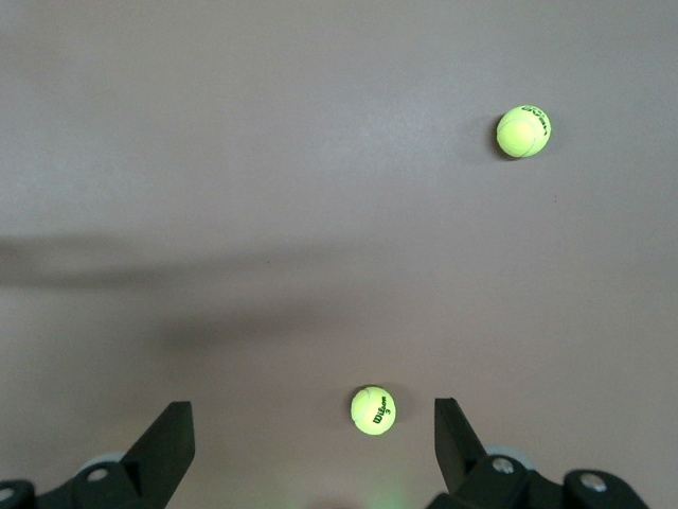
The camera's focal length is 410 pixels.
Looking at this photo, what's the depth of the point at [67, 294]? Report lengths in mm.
631 mm.
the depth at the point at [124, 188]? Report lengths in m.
0.601 m.
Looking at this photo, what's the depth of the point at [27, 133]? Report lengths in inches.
23.2 in.
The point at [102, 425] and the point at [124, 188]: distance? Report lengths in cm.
39.4 cm.
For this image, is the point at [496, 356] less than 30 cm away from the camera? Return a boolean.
False
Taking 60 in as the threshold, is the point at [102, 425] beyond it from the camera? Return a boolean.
False
